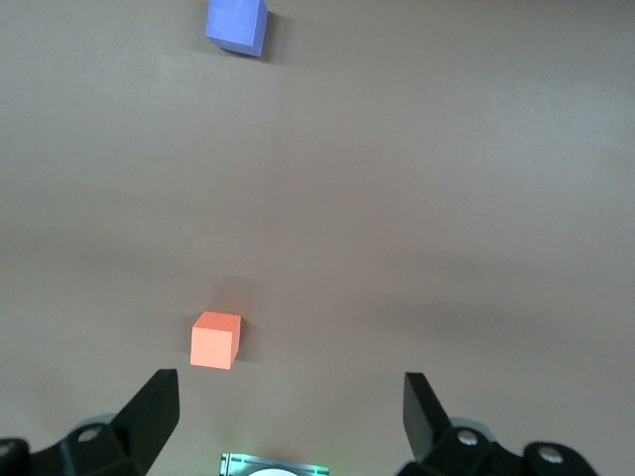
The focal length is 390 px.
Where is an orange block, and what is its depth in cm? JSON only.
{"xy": [214, 331], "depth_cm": 56.5}
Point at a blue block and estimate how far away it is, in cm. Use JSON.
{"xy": [236, 22], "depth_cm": 46.5}
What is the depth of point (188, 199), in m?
0.576
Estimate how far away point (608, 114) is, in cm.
53.9
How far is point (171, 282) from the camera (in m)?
0.608
